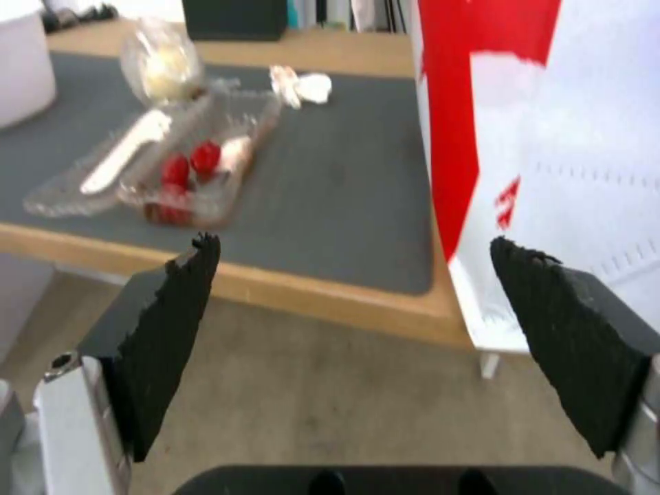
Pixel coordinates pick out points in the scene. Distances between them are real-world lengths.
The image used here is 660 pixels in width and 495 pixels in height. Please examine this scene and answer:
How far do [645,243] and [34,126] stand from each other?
630 mm

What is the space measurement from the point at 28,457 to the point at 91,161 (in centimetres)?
38.6

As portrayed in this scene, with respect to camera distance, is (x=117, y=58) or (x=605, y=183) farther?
(x=117, y=58)

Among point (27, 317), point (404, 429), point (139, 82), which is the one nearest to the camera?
point (139, 82)

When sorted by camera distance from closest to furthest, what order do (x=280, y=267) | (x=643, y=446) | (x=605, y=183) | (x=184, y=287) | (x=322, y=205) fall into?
(x=643, y=446)
(x=184, y=287)
(x=605, y=183)
(x=280, y=267)
(x=322, y=205)

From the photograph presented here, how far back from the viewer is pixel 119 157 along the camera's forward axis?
36.7cm

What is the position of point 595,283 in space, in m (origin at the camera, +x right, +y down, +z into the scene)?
(0.073, 0.007, 0.091)

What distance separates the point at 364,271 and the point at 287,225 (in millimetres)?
84

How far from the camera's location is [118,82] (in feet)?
1.79

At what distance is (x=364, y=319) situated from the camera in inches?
10.71

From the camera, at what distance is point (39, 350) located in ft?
3.51

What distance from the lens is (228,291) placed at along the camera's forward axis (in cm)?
29.0

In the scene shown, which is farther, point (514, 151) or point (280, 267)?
point (280, 267)

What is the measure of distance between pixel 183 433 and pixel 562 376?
1018 millimetres

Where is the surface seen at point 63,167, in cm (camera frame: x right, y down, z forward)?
(-30.5, -7.0, 37.2)

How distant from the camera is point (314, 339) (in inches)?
43.83

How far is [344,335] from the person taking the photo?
1.13m

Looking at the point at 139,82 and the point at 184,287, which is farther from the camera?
the point at 139,82

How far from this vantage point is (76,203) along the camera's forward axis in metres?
0.32

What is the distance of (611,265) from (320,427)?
0.86 meters

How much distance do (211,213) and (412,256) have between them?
0.587 feet

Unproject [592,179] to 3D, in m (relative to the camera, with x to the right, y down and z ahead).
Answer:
(0.130, -0.026, 0.166)

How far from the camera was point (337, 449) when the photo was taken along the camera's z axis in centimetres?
89.8
